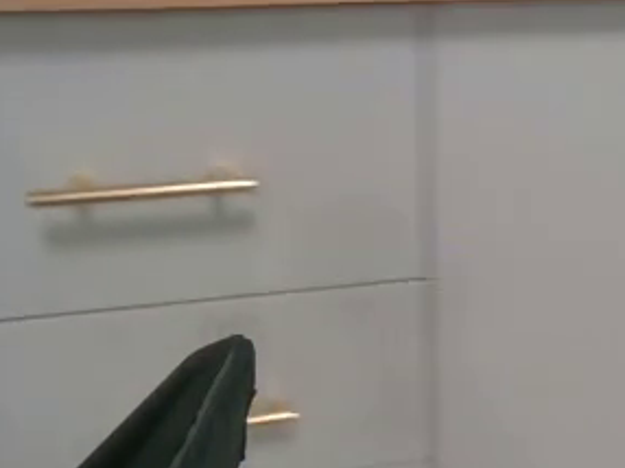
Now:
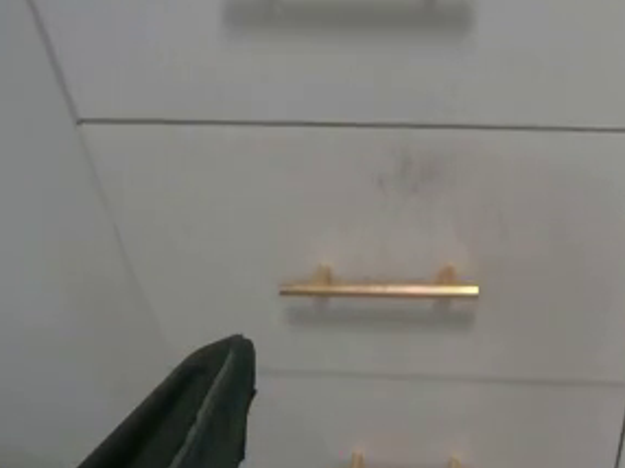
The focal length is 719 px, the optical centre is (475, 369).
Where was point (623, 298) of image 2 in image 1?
[412, 396]
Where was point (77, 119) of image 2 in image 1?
out of view
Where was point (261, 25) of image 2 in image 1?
[85, 248]
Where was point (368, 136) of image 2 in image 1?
[186, 313]
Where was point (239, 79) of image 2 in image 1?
[70, 287]
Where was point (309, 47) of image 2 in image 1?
[128, 258]
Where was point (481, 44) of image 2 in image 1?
[267, 241]
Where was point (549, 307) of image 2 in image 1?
[355, 412]
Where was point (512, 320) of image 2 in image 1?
[327, 426]
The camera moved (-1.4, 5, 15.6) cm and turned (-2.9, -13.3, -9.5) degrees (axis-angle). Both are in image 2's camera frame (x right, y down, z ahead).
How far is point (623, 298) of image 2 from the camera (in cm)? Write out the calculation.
In image 1: (412, 396)
Lens distortion: small
Corrected for the turn = (412, 396) rotated by (2.9, 13.3, 9.5) degrees = (578, 363)
Parallax in y = 363 − 298 = 65 px
Pixels from centre = 363 − 369 = -6 px
Depth = (focal length × move down − pixels from centre × move ahead) ÷ parallax = (719 × 5 − (-6) × 15.6) ÷ 65 = (3595 − (-93.6)) ÷ 65 = 3688.6 ÷ 65 = 56.7 cm
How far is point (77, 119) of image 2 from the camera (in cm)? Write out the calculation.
In image 1: out of view, so can't triangulate
Depth ≈ 47.4 cm
